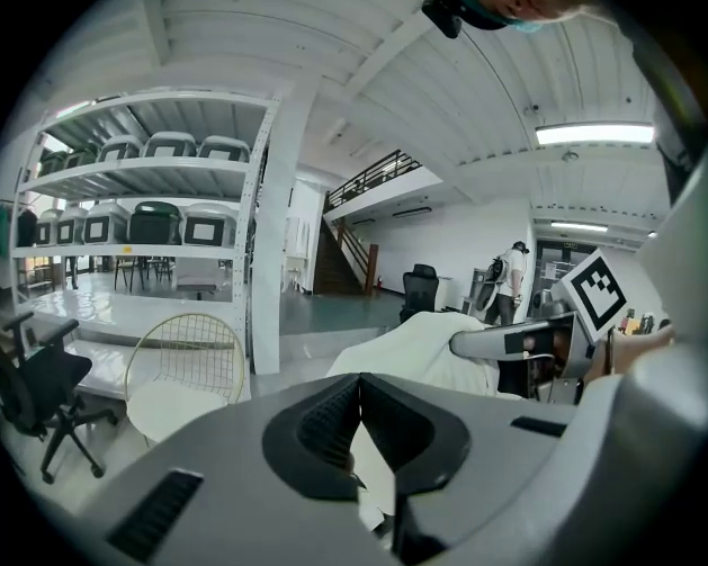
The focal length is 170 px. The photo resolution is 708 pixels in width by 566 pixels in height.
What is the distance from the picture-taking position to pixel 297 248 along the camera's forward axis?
4.089m

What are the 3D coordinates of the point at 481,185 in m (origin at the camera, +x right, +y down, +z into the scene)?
(2.332, -1.820, 2.447)

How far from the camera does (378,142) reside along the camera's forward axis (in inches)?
200.00

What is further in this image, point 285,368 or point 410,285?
point 410,285

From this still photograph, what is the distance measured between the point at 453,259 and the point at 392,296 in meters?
1.741

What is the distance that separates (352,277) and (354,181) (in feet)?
11.769

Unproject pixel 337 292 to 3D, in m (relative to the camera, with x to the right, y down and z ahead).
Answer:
(-0.384, 0.206, 3.844)

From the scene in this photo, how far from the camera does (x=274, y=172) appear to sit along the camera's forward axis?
1.086 m

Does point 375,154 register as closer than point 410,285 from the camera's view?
No

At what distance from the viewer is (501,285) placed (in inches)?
66.76

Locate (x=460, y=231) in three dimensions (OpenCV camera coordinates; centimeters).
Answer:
(237.4, -116.4, 333.9)

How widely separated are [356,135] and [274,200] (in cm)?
657.3

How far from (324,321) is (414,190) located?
115.41 inches

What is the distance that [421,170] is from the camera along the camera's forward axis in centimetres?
278.3

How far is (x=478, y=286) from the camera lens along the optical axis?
292.4 centimetres

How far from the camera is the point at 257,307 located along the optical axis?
46.41 inches

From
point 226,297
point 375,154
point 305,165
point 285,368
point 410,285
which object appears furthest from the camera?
point 305,165

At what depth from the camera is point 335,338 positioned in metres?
1.779

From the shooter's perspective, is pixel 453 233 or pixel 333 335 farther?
pixel 453 233

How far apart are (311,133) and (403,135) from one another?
6.038 meters

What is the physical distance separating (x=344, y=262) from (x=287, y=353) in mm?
3765

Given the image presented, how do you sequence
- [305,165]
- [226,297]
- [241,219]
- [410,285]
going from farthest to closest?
[305,165] → [410,285] → [226,297] → [241,219]

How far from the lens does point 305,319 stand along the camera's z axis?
6.563 ft
